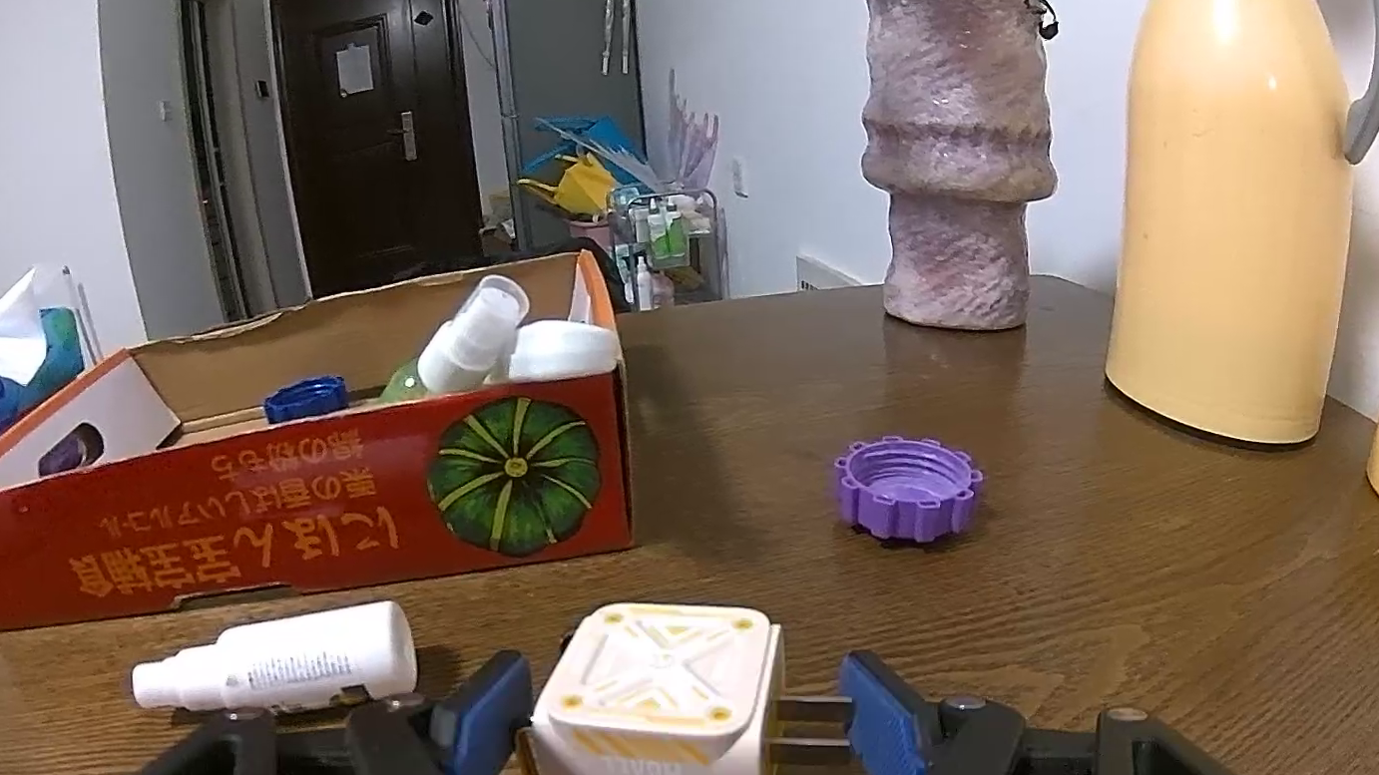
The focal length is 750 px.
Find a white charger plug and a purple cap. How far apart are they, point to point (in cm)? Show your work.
White charger plug: at (656, 729), depth ≈ 11.0 cm
Purple cap: at (907, 487), depth ≈ 26.7 cm
Gap in the image plane ≈ 9.4 cm
Depth gap = 26.7 - 11.0 = 15.7 cm
Distance = sqrt(gap in the image plane^2 + depth gap^2) = sqrt(9.4^2 + 15.7^2) = 18.3 cm
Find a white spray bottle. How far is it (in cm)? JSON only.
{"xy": [286, 659], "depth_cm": 18.6}
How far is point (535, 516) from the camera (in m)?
0.253
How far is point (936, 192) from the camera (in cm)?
42.4
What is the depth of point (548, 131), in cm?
246.9
